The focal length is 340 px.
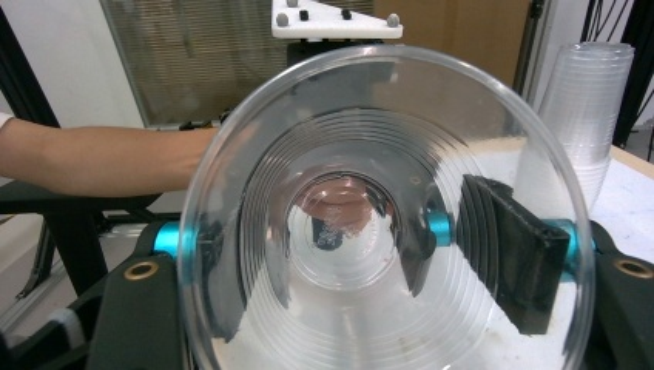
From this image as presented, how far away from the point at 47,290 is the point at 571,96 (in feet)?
5.438

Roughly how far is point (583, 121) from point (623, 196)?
0.195m

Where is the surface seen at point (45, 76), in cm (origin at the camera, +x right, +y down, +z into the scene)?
(-179.9, -69.3, 213.0)

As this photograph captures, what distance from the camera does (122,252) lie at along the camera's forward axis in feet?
4.602

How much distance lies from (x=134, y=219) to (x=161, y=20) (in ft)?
4.559

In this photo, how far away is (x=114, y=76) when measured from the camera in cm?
227.7

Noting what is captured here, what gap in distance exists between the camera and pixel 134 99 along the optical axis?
93.83 inches

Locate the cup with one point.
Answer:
(386, 224)

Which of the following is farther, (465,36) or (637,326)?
(465,36)

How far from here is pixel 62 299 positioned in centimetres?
121.0

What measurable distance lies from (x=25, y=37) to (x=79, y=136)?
2.405 metres

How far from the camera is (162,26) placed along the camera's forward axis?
2194 millimetres

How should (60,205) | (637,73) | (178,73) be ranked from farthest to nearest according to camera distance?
(178,73) > (637,73) > (60,205)

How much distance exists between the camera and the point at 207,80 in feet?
7.938

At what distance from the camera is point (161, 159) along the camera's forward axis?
34.0 cm

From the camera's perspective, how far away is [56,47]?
208.4cm

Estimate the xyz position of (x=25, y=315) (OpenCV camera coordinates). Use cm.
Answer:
(-105.5, 45.9, 116.9)

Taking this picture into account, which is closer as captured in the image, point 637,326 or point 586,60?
point 637,326
